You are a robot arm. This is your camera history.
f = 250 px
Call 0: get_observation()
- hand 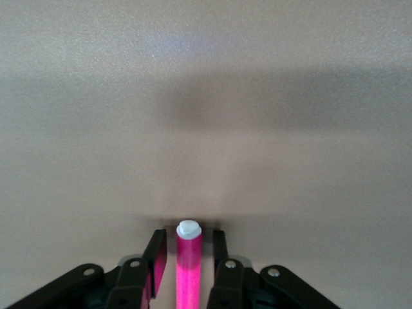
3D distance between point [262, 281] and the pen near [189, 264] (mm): 49
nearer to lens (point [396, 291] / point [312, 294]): point [312, 294]
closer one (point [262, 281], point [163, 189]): point [262, 281]
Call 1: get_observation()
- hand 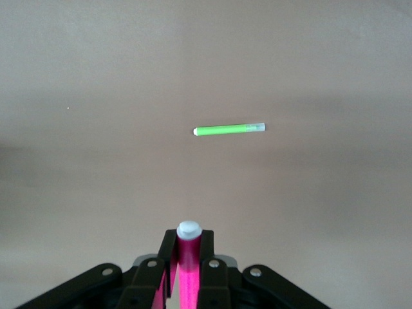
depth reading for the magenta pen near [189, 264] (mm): 148
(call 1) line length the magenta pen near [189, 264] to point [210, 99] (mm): 349
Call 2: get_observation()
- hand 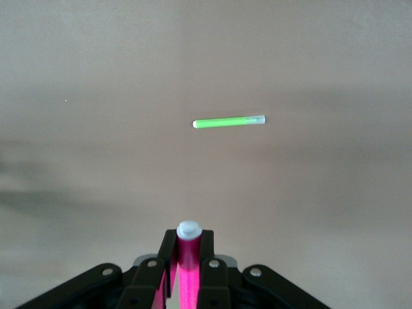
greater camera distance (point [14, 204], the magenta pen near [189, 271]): point [14, 204]
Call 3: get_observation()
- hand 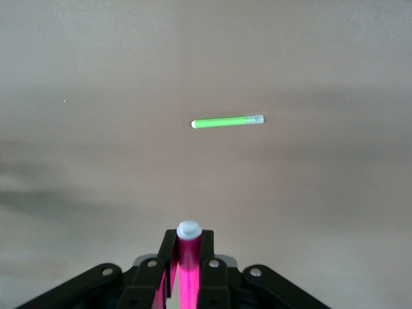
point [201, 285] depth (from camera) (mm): 102
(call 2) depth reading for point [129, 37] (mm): 419
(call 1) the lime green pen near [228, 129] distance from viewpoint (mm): 471
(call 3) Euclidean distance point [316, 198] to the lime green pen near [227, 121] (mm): 255
